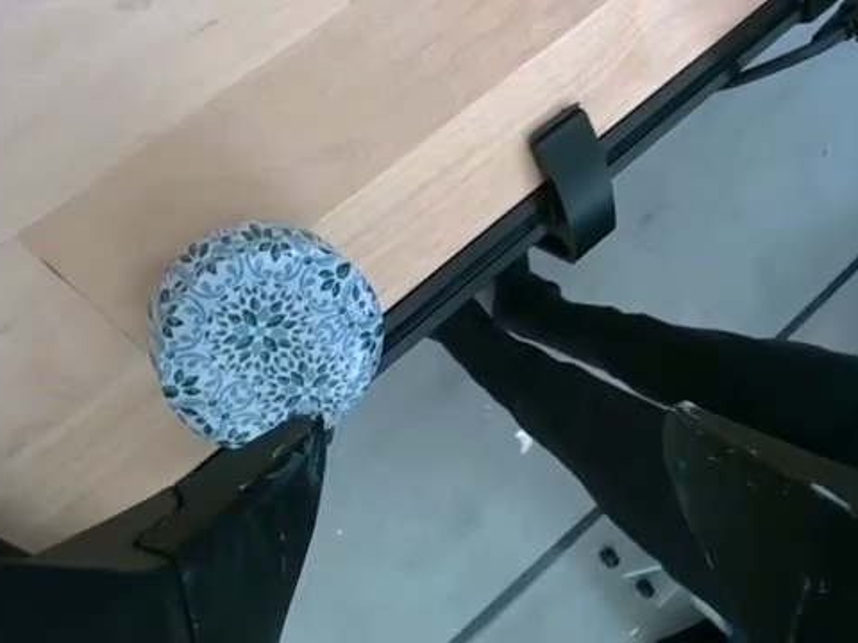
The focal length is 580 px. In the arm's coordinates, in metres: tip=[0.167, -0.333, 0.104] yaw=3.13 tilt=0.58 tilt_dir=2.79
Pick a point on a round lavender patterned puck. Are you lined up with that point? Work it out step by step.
Round lavender patterned puck: at (267, 324)
Where the gripper would land: (351, 296)
Offset right in the image ≈ -0.023 m
Offset up in the image ≈ -0.003 m
Image right, in the arm's axes = (cos(yaw), sin(yaw)) = (cos(3.13), sin(3.13)) = (-1.000, 0.012)
Image up, in the arm's axes = (-sin(yaw), cos(yaw)) = (-0.012, -1.000)
Move = offset right · image right + offset up · image up = -0.023 · (-1.000, 0.012) + (-0.003) · (-0.012, -1.000) = (0.023, 0.003) m
Goal = tip + move = (0.167, -0.333) + (0.023, 0.003) = (0.190, -0.330) m
Length of the move = √(0.023² + 0.003²) = 0.023 m
Lined up (within 0.02 m)? 0.023 ≥ 0.02, so no
